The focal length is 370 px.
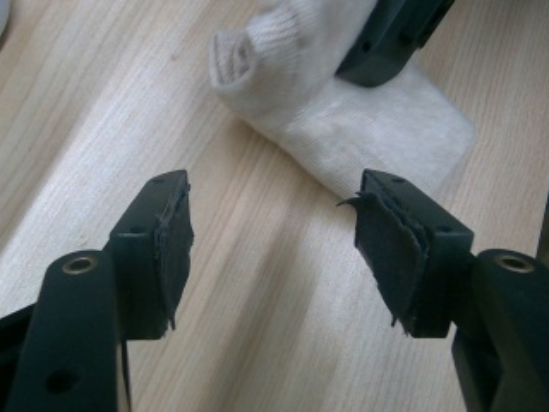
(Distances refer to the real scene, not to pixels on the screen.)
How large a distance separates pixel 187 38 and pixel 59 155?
0.071 meters

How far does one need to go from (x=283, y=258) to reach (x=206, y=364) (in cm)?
4.4

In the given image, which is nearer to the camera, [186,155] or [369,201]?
[369,201]

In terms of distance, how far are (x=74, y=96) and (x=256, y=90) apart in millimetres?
77

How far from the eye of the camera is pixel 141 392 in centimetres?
11.5

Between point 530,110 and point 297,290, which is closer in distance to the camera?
point 297,290

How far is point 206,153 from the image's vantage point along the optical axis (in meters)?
0.141

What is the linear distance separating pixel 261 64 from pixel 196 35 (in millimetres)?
61

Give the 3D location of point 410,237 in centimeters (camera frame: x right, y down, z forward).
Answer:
(2.4, 0.6, 6.6)

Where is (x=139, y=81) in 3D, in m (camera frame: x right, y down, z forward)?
(-0.054, -0.050, 0.147)

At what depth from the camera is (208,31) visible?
0.157 m

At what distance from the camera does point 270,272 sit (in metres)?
0.131

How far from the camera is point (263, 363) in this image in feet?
0.401

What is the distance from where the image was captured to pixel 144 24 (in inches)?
6.09

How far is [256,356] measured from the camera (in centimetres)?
12.3

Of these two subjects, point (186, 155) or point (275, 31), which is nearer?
point (275, 31)

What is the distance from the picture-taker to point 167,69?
5.90 inches

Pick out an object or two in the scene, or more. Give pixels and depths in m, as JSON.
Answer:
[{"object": "sock", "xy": [331, 110], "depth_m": 0.128}]
